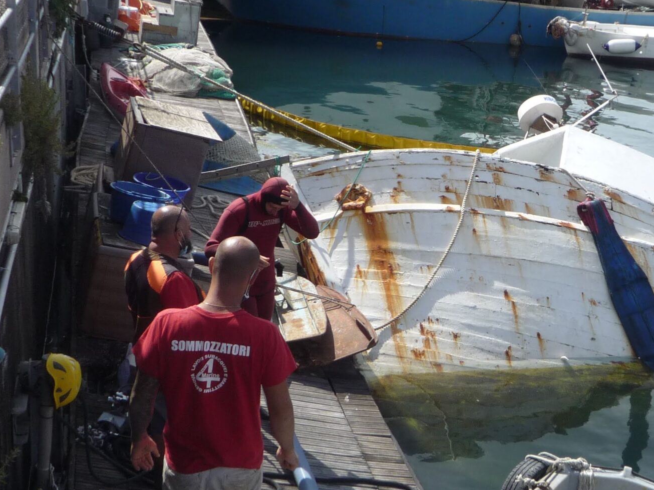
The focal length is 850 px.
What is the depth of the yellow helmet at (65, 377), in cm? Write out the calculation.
Endpoints: (52, 353), (64, 406)
Physical size: about 26.6 cm
Size in pixels = sqrt((64 - 52)^2 + (406 - 353)^2) = 54 px
Distance = focal length * physical size / size in pixels = 850 * 26.6 / 54 = 418.7 cm
